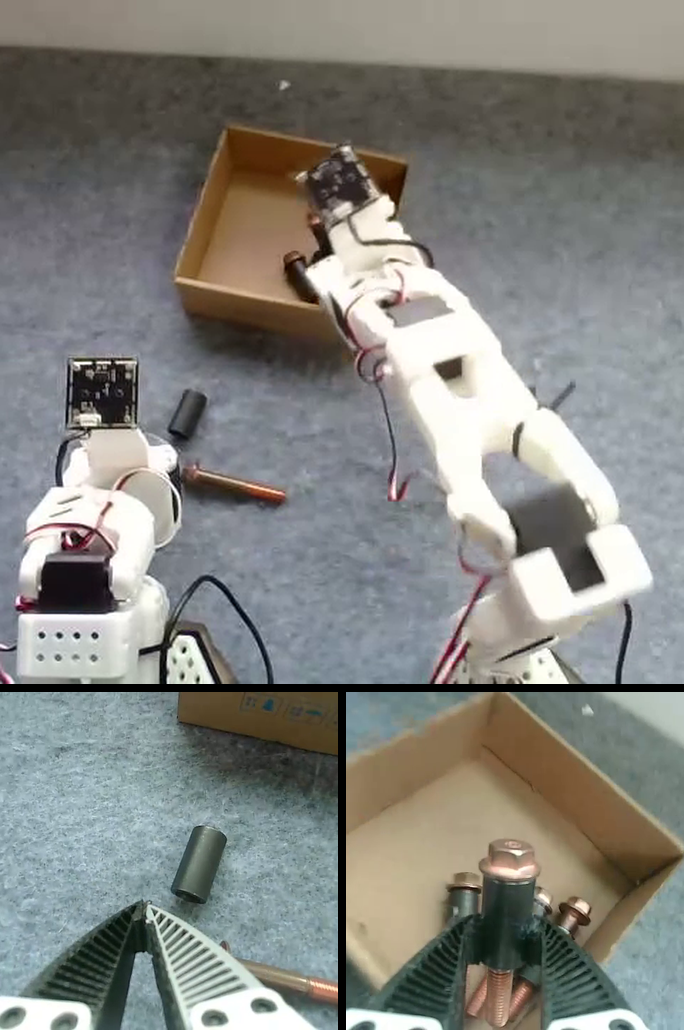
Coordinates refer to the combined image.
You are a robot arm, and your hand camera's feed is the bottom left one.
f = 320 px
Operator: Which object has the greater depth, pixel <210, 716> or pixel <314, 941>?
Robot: pixel <210, 716>
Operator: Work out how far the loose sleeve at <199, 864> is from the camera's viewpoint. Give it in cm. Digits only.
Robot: 14.6
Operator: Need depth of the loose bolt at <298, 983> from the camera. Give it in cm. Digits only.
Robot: 13.8
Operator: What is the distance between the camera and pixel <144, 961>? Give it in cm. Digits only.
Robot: 14.8
